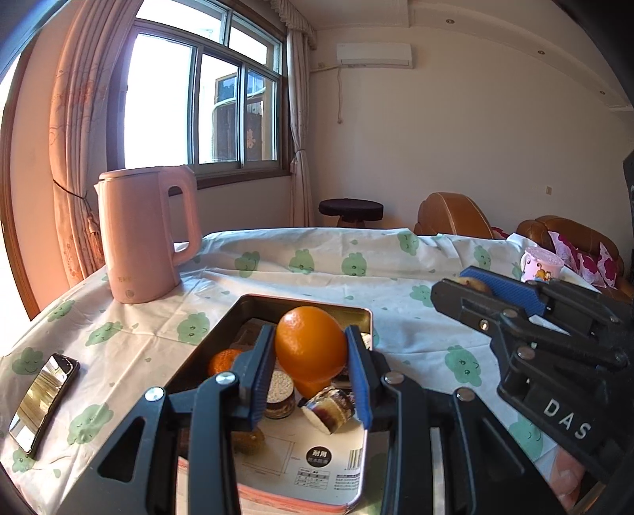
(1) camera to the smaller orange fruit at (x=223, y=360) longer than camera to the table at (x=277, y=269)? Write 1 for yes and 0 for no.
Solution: 0
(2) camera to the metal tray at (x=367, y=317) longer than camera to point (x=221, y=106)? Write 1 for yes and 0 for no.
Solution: 0
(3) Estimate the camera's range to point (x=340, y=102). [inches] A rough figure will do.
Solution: 83
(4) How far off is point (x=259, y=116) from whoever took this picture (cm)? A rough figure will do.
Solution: 184
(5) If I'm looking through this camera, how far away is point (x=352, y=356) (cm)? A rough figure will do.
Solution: 10
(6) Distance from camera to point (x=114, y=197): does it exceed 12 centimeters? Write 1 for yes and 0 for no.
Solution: 1
